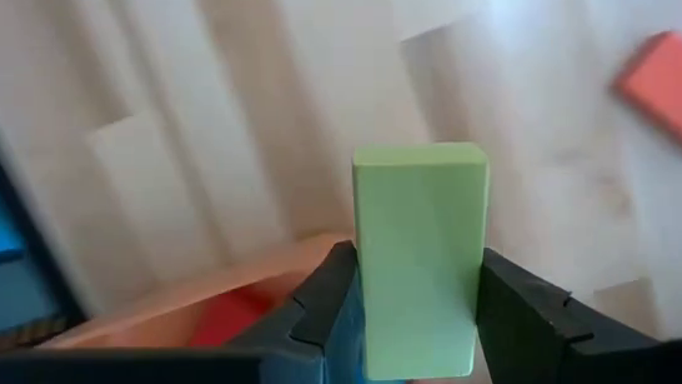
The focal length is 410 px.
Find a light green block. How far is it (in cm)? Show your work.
Location: (419, 183)
Edges: (360, 263), (481, 259)
Apparent size = √((481 − 360)² + (263 − 259)²) = 121 px
Real size ≈ 2.7 cm
Depth = focal length × real size ÷ apparent size = 410 × 2.7 ÷ 121 = 9.1 cm
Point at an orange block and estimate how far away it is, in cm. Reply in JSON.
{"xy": [675, 83], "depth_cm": 17.9}
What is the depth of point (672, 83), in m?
0.180
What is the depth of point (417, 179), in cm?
8.4
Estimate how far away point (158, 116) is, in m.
0.214
